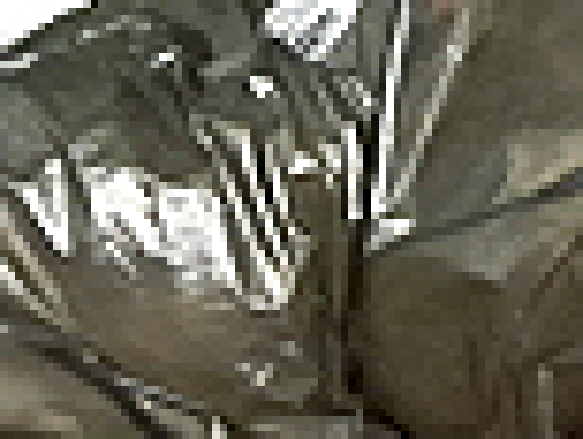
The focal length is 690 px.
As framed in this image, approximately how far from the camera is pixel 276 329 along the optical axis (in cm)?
13.4

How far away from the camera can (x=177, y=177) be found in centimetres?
13.4

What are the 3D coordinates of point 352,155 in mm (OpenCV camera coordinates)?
(12, -12, 129)

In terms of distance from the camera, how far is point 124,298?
0.138m

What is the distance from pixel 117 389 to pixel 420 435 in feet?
0.203

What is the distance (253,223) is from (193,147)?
0.019 m

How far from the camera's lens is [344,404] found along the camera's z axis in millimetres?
143

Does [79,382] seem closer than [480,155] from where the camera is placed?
No

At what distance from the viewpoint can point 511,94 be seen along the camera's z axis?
4.74 inches

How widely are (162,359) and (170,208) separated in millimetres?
30

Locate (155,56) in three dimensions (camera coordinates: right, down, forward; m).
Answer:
(-0.027, -0.033, 0.146)

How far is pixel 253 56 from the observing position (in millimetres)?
138

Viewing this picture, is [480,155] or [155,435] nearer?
[480,155]

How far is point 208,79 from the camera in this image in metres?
0.140

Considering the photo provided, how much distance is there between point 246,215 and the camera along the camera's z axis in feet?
0.431

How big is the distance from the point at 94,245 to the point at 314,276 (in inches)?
1.63

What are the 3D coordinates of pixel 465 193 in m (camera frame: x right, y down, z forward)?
(0.032, -0.005, 0.122)

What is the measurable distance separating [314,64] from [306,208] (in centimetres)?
2.8

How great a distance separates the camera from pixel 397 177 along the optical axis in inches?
5.01
